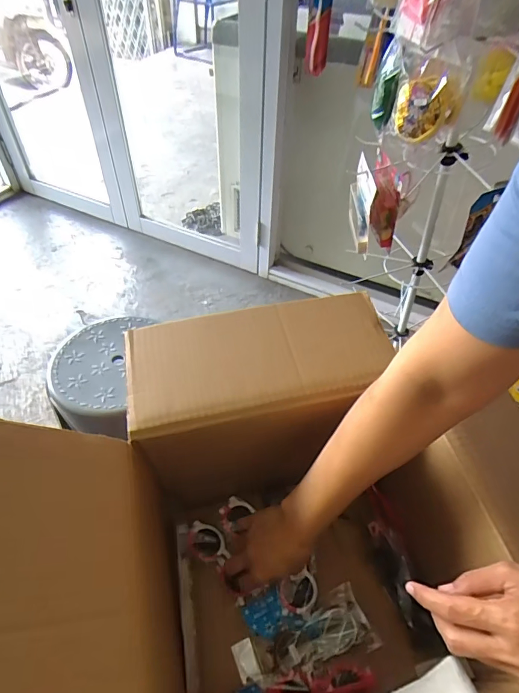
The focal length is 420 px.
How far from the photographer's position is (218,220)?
2.139 metres

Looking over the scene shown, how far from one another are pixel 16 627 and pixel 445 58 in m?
0.824

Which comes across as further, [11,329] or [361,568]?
[11,329]

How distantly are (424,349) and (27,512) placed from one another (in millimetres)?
329

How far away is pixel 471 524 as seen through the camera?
41.7 centimetres

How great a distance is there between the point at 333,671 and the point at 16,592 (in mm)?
390

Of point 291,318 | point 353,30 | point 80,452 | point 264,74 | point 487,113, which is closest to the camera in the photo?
point 80,452

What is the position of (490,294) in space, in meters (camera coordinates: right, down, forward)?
(0.149, -0.034, 0.271)

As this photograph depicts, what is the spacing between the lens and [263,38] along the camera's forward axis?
1325 mm

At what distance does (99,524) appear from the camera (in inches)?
14.03

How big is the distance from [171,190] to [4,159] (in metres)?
0.841

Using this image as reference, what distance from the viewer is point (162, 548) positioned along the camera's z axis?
40.4cm

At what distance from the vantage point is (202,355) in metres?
0.487

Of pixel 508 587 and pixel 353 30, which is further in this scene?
pixel 353 30

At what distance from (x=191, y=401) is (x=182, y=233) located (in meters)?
1.603

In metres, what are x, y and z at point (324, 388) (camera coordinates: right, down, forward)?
(0.072, 0.048, 0.469)

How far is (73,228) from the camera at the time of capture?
211.4 cm

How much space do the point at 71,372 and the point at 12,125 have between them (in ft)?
5.960

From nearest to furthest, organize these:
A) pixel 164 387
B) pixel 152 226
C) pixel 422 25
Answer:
1. pixel 164 387
2. pixel 422 25
3. pixel 152 226

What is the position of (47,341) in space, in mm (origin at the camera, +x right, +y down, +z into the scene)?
(-784, -19, 1554)

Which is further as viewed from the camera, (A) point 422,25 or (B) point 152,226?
(B) point 152,226

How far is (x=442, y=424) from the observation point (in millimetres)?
354

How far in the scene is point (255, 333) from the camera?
511mm
